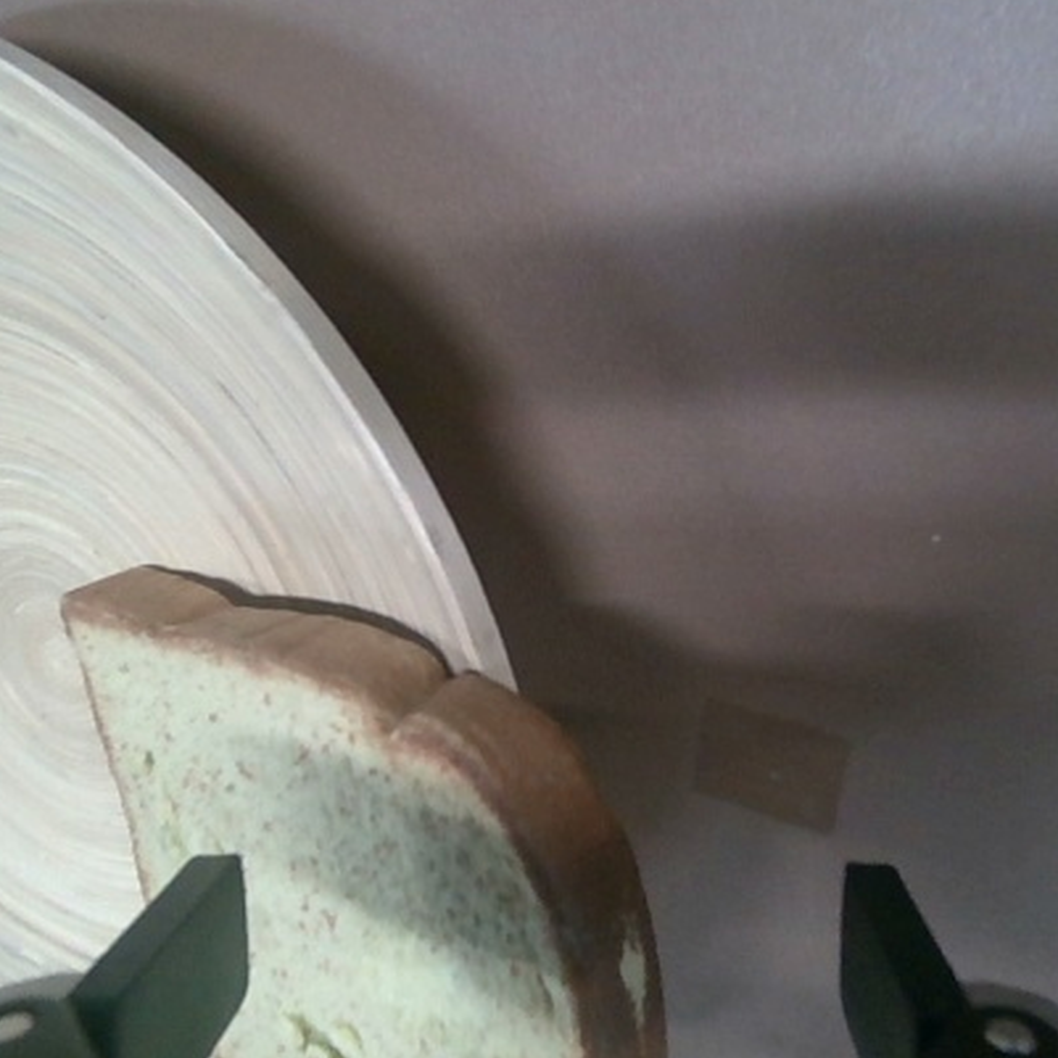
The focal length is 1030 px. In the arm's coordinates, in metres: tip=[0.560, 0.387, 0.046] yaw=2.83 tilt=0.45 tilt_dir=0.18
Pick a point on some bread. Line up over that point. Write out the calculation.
Bread: pixel (460, 985)
Spot straight below the gripper: (554, 887)
Error right in the image ≈ -0.013 m
Error up in the image ≈ -0.015 m
Image right, in the arm's axes = (cos(yaw), sin(yaw)) = (cos(2.83), sin(2.83)) = (-0.952, 0.307)
Image up, in the arm's axes = (-sin(yaw), cos(yaw)) = (-0.307, -0.952)
Move = error right × image right + error up × image up = -0.013 × (-0.952, 0.307) + (-0.015) × (-0.307, -0.952) = (0.017, 0.010) m
Goal = tip + move = (0.560, 0.387) + (0.017, 0.010) = (0.577, 0.397) m
Length of the move = √(0.017² + 0.010²) = 0.01972 m
Lined up before moving (within 0.02 m)? 0.01972 < 0.02, so yes
